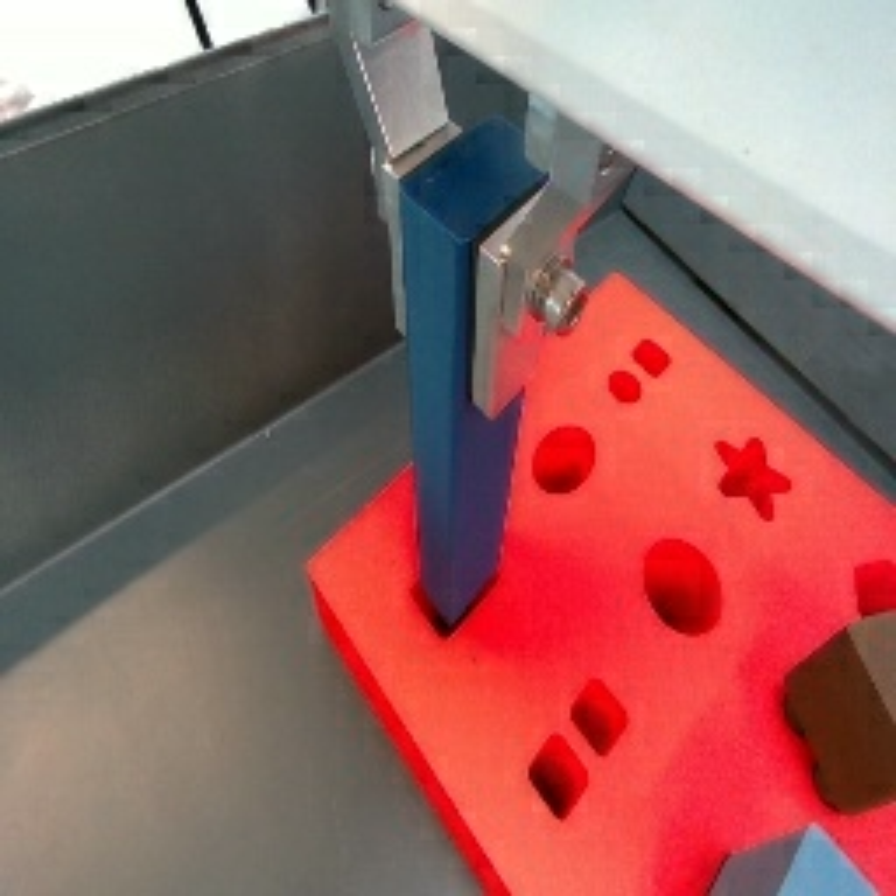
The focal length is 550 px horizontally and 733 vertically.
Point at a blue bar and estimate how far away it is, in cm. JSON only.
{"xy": [463, 460], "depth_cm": 16.3}
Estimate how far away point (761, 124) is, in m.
0.064
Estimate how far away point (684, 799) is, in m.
0.204
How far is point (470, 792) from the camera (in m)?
0.202
